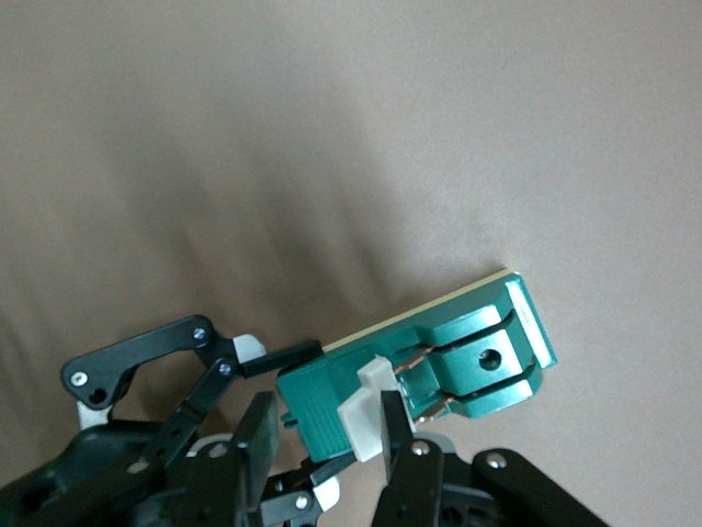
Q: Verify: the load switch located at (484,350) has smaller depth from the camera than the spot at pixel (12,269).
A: yep
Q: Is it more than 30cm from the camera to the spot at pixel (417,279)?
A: nope
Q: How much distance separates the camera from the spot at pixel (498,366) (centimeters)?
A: ~16.6cm
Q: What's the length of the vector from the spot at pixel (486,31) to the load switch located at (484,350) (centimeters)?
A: ~14.9cm
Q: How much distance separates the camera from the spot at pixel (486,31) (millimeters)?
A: ~200mm
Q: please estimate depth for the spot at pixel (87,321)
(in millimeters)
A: ~227mm
